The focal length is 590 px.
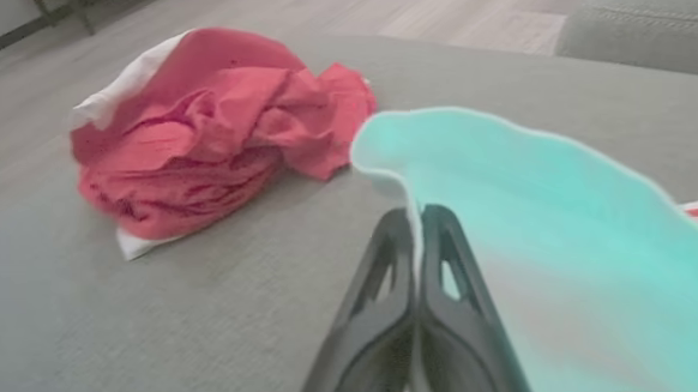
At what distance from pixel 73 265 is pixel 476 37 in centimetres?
106.7

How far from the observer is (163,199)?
331 millimetres

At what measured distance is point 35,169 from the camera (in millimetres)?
1349

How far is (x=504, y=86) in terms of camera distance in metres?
0.38

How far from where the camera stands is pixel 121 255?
35.2 centimetres

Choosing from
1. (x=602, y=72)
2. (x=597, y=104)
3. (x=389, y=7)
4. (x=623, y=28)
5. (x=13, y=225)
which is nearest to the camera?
(x=597, y=104)

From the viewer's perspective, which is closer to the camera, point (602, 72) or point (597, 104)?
point (597, 104)

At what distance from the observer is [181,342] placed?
11.14 inches

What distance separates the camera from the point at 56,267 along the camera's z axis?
36.7cm

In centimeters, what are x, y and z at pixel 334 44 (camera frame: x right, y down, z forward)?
(-1.3, -13.8, 53.9)

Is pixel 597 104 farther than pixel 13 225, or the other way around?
pixel 13 225

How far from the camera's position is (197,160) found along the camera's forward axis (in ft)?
1.01

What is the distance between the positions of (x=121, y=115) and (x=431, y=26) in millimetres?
1117

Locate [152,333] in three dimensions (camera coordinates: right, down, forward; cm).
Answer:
(-9.2, 6.5, 29.4)

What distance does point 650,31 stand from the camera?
48.3 centimetres

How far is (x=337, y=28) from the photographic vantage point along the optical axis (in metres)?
1.51

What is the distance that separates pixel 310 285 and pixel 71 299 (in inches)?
5.69

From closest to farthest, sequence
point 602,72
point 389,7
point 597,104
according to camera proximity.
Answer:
point 597,104
point 602,72
point 389,7

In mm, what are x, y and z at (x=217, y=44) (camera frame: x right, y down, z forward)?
(-86, -100, 398)

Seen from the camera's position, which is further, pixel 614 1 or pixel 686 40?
pixel 614 1

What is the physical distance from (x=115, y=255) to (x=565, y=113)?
10.72 inches

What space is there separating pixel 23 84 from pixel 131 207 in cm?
168.9

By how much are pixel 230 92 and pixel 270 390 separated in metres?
0.17
